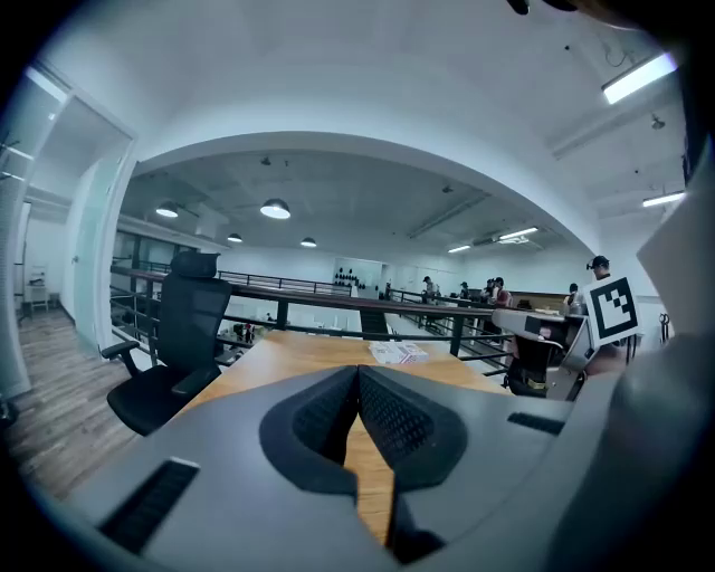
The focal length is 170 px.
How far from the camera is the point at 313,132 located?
1.139 m

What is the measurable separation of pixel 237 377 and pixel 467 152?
2445 mm

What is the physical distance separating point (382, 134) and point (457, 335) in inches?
74.72

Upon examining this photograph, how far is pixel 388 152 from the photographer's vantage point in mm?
1338

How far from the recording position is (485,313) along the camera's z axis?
4.170ft

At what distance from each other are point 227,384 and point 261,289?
77.4 cm

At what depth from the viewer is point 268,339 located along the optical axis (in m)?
0.814

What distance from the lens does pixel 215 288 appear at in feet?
2.739

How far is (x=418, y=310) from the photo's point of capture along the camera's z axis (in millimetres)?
1200

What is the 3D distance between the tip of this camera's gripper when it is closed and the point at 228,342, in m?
1.594

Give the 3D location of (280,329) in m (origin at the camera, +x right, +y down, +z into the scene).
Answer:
(-0.545, 0.301, 1.085)

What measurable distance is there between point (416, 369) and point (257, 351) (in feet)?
2.371

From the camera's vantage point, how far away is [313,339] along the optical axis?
0.912 meters

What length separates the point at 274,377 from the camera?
0.528 m

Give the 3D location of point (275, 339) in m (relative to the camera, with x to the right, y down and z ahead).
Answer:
(-0.456, 0.290, 0.833)

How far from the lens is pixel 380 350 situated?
2.525 ft

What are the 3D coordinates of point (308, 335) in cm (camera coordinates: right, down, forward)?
(-30.3, 29.8, 95.5)

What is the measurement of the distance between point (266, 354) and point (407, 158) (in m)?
1.904

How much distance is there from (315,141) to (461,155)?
1.431m
